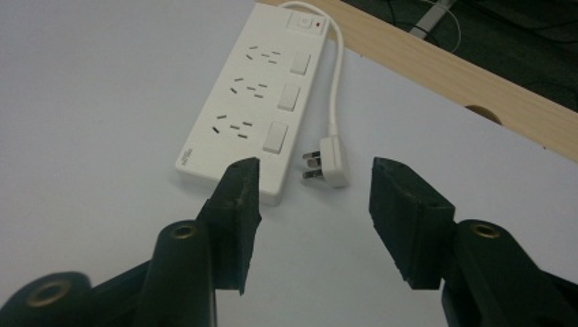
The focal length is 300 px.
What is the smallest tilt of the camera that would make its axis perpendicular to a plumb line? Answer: 62 degrees
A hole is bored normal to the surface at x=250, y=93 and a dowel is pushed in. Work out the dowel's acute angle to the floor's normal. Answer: 2 degrees
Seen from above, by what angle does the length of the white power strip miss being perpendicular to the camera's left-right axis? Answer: 10 degrees
